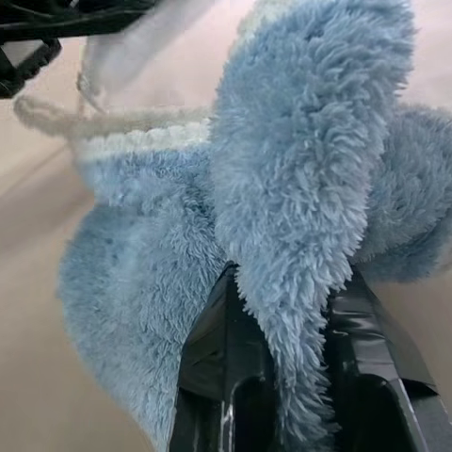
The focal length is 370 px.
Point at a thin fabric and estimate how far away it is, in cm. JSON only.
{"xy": [311, 178], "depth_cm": 5.9}
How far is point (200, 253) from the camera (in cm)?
9.3
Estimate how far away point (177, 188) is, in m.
0.103
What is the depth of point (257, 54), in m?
0.064
